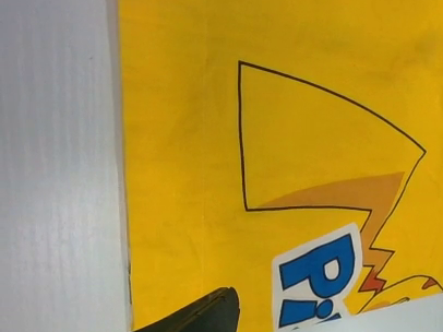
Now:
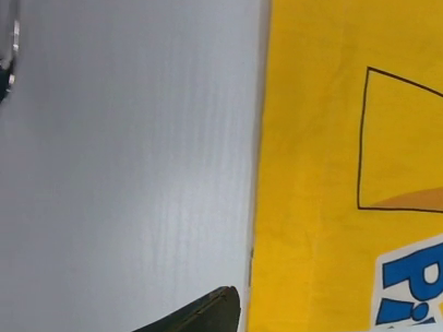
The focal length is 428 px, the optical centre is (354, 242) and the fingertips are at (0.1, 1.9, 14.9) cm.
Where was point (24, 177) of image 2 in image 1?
out of view
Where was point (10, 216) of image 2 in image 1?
out of view
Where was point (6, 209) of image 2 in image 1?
out of view
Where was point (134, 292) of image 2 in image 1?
out of view
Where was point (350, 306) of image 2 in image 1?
[250, 312]
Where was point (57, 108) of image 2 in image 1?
out of view
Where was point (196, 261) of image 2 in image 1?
[62, 283]
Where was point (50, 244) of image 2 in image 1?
out of view
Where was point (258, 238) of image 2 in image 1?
[134, 251]
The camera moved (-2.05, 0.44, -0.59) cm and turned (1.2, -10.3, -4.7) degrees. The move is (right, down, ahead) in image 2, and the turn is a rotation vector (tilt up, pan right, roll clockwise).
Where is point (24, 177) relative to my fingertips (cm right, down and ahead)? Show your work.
In image 1: out of view, so can't triangulate
Estimated depth ~ 21.0 cm
Right of the camera ~ -16.4 cm
Down from the camera ~ -3.2 cm
From the fingertips = (right, down, depth) - fingertips = (-16.4, -3.2, 21.0) - (0.1, 1.9, 14.9) = (-16.5, -5.1, 6.1) cm
Between the fingers? no
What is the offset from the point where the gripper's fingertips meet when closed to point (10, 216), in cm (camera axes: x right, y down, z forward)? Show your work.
In image 1: out of view, so can't triangulate
Estimated depth ~ 21.4 cm
Right of the camera ~ -17.5 cm
Down from the camera ~ -1.3 cm
From the fingertips = (right, down, depth) - fingertips = (-17.5, -1.3, 21.4) - (0.1, 1.9, 14.9) = (-17.6, -3.2, 6.5) cm
Between the fingers? no
